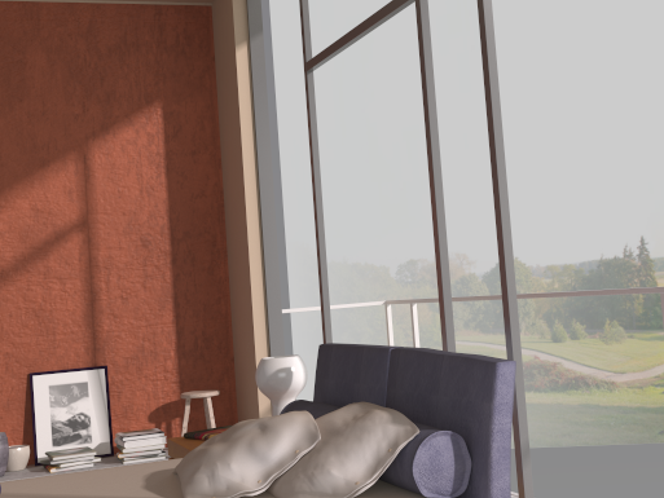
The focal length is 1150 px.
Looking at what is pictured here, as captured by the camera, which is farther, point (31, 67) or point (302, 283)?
point (302, 283)

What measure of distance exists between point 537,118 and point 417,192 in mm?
3019

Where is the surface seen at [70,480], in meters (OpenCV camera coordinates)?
(-0.93, 0.83, 4.28)

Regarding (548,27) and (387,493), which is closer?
(387,493)

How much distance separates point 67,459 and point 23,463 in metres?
0.35

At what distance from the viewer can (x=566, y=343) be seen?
23232 millimetres

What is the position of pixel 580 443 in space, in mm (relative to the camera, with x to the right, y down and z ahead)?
(5028, 3931, 23119)

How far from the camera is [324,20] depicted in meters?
25.2

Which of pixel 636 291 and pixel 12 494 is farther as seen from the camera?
pixel 636 291

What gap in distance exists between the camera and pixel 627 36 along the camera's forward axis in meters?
22.8

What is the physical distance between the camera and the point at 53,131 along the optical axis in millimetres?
7382

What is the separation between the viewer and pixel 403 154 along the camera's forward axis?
2456cm

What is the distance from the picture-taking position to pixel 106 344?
24.3 feet

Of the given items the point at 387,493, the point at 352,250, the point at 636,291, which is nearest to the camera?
the point at 387,493

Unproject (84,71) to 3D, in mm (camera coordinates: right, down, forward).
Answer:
(-1572, -1137, 7459)

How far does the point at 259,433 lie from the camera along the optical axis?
3.69 metres

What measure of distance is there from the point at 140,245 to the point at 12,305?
2.79 ft

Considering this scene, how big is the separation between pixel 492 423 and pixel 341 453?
478mm

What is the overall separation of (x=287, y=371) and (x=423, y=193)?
773 inches

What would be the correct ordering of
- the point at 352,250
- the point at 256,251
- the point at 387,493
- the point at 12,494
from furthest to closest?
the point at 352,250, the point at 256,251, the point at 12,494, the point at 387,493

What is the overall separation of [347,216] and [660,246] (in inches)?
265

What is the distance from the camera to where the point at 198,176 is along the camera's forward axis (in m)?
7.65

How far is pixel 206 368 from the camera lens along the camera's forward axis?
7.59 meters
